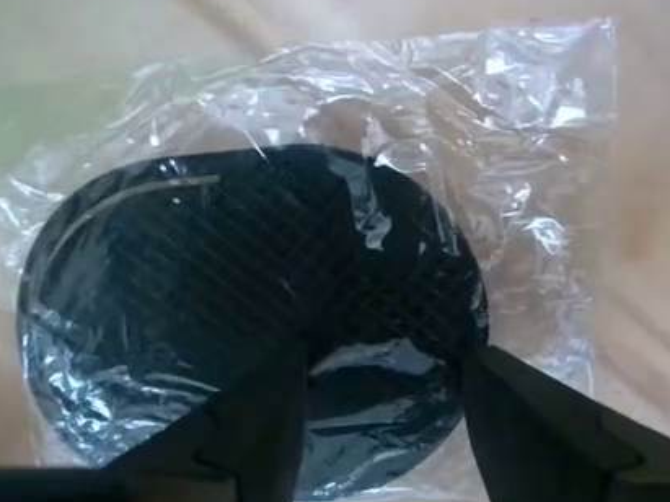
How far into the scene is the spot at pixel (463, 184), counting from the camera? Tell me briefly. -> Somewhere near 110 millimetres.
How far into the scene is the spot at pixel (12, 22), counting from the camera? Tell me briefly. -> Somewhere near 107 millimetres.
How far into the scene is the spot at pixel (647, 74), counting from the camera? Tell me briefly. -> Somewhere near 107 millimetres.
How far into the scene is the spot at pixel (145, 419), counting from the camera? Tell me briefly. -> Somewhere near 111 millimetres.
